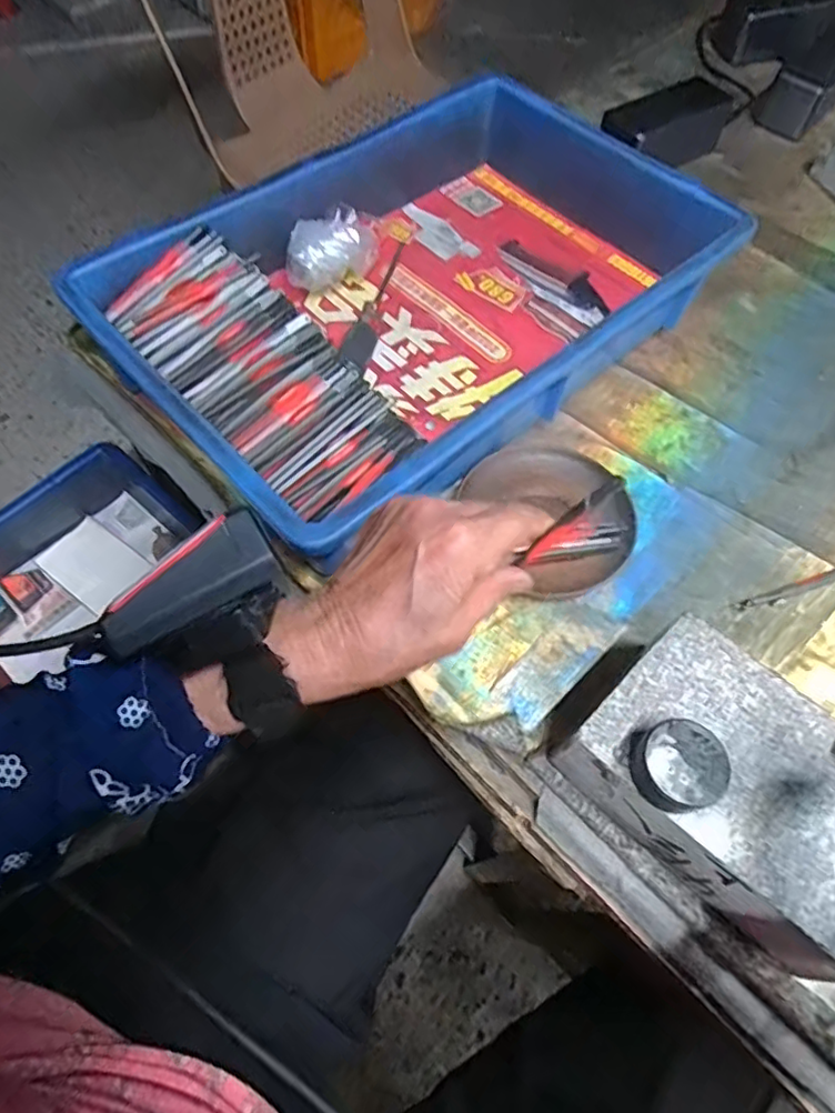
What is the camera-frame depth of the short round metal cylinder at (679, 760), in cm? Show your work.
Edges: (628, 766), (730, 766)
Actual size across the line of sight ~ 4.6 cm
Size in the image = 730 - 628 = 102 px
Focal length ~ 640 px
Distance = focal length * actual size / size in the image = 640 * 4.6 / 102 = 28.9 cm
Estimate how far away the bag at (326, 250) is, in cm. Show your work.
Edges: (286, 250), (378, 250)
Actual size across the line of sight ~ 7.3 cm
Size in the image = 378 - 286 = 92 px
Distance = focal length * actual size / size in the image = 640 * 7.3 / 92 = 50.8 cm
